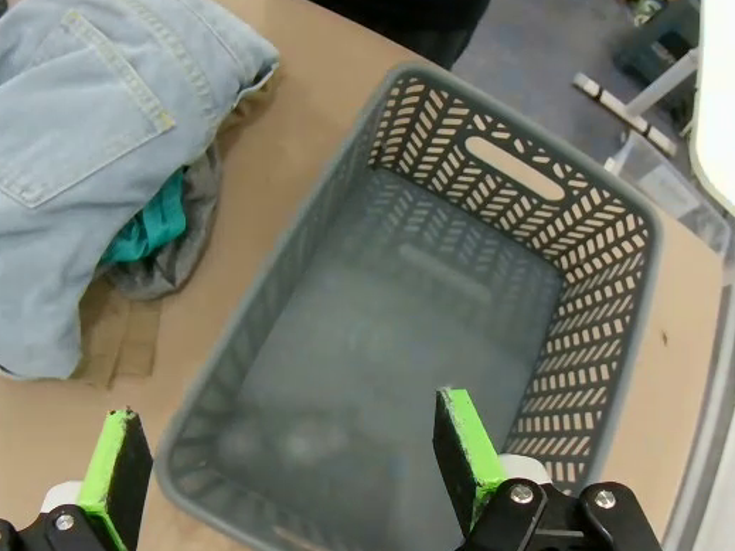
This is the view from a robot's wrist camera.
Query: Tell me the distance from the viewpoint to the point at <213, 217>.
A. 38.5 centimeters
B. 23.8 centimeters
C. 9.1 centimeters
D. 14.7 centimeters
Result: A
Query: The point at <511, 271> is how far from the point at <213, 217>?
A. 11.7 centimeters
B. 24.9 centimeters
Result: B
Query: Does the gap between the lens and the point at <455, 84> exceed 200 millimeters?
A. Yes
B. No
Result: A
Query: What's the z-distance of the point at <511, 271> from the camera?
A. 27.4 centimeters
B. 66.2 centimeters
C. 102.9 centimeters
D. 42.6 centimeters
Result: D
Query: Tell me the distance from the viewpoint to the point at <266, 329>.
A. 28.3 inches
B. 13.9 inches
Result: B
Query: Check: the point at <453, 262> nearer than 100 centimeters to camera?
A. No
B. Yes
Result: B
